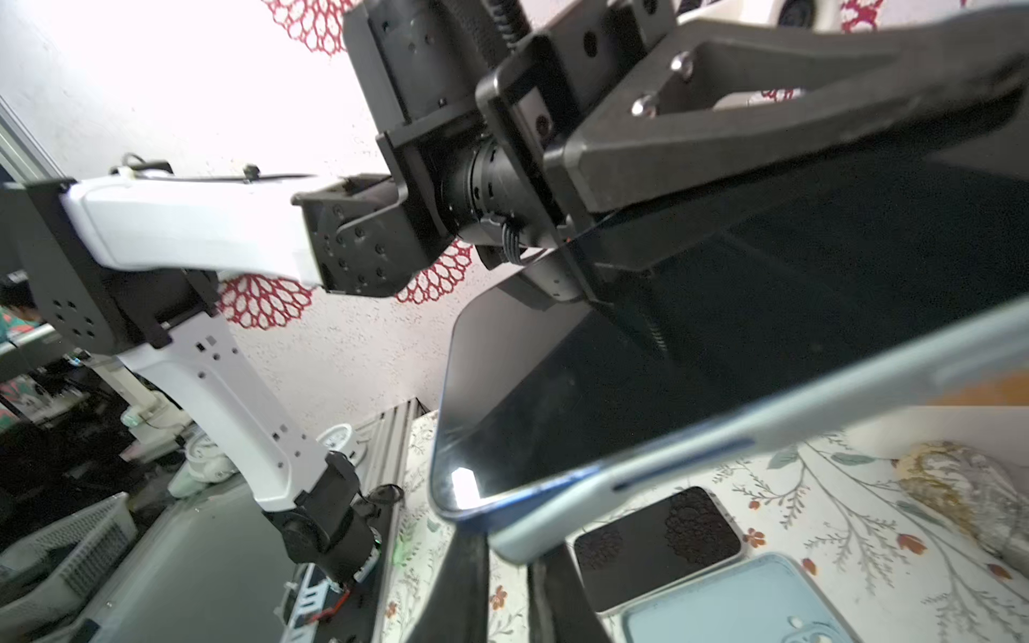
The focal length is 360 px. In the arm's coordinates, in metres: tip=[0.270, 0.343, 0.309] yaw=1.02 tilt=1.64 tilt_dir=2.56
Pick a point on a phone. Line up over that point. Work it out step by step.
Phone: at (673, 539)
Spot straight below the gripper: below the picture
Error right in the picture ≈ 0.063 m
Error up in the picture ≈ 0.176 m
Picture right, in the arm's axes = (cos(yaw), sin(yaw)) = (cos(1.02), sin(1.02)) = (0.523, 0.852)
Picture up, in the arm's axes = (-sin(yaw), cos(yaw)) = (-0.852, 0.523)
Move = error right * picture right + error up * picture up = 0.063 * (0.523, 0.852) + 0.176 * (-0.852, 0.523) = (-0.117, 0.146) m
New position = tip + move = (0.270, 0.343) + (-0.117, 0.146) = (0.153, 0.489) m
Distance to move = sqrt((-0.117)^2 + 0.146^2) = 0.187 m
Lined up already (within 0.02 m)? 0.187 >= 0.02, so no
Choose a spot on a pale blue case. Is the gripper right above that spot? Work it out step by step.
Pale blue case: at (755, 601)
Spot straight below the gripper: below the picture
Error right in the picture ≈ 0.106 m
Error up in the picture ≈ 0.120 m
Picture right, in the arm's axes = (cos(yaw), sin(yaw)) = (cos(1.02), sin(1.02)) = (0.523, 0.852)
Picture up, in the arm's axes = (-sin(yaw), cos(yaw)) = (-0.852, 0.523)
Move = error right * picture right + error up * picture up = 0.106 * (0.523, 0.852) + 0.120 * (-0.852, 0.523) = (-0.047, 0.153) m
New position = tip + move = (0.270, 0.343) + (-0.047, 0.153) = (0.223, 0.496) m
Distance to move = sqrt((-0.047)^2 + 0.153^2) = 0.160 m
Lined up (within 0.02 m)? 0.160 >= 0.02, so no
